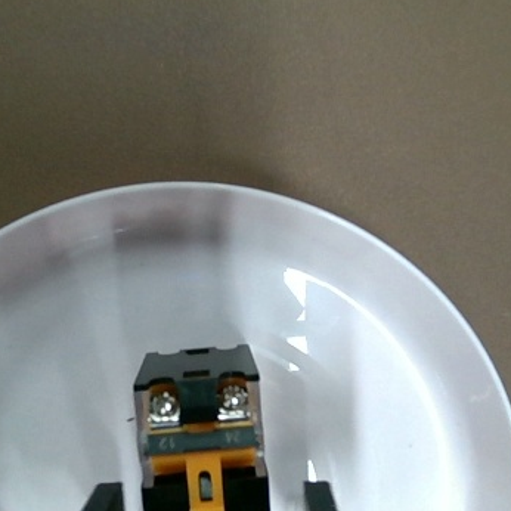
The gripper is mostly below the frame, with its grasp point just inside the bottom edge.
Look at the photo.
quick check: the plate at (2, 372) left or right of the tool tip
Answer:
left
